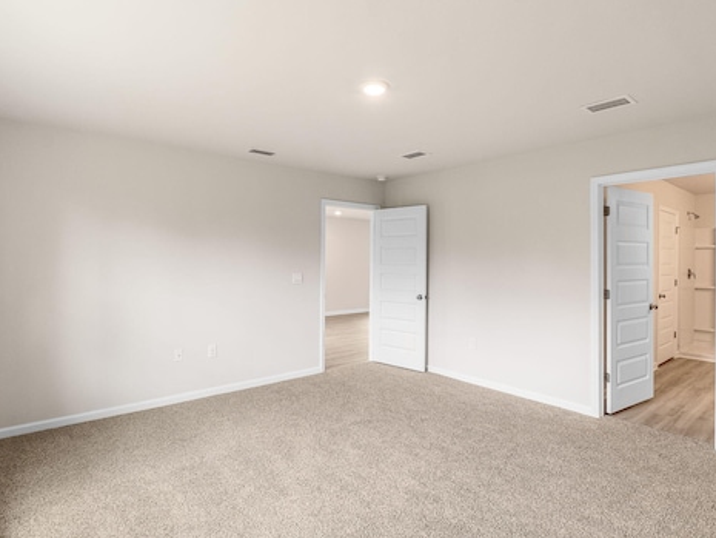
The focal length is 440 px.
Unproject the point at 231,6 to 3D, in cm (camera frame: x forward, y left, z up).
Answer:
(192, 54, 114)

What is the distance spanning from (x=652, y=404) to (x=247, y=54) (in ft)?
14.8

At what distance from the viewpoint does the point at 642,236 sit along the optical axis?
13.5 feet

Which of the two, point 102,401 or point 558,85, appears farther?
point 102,401

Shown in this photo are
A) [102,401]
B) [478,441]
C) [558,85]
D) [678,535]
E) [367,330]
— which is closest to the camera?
[678,535]

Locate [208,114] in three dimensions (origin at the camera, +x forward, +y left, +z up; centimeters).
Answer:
(330, 110, 115)

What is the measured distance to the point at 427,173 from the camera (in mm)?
5352

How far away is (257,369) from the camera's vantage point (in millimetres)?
4804

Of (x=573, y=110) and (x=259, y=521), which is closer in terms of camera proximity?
(x=259, y=521)

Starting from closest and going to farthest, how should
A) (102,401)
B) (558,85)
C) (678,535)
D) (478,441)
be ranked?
1. (678,535)
2. (558,85)
3. (478,441)
4. (102,401)

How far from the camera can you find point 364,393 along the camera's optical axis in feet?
14.6

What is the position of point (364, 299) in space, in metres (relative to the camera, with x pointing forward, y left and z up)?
(11.31, -0.18, -0.80)

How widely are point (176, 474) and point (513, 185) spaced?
151 inches

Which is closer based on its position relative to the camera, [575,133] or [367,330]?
[575,133]

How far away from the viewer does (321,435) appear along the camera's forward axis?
11.2 ft

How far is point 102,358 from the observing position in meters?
3.87

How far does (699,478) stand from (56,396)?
4723 millimetres

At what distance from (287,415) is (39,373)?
1.98 m

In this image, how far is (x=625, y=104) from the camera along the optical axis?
2.91m

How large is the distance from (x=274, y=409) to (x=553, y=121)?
340 centimetres

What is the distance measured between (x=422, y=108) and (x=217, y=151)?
2263mm

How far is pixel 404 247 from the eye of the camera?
5481 mm

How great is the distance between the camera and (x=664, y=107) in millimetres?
2945
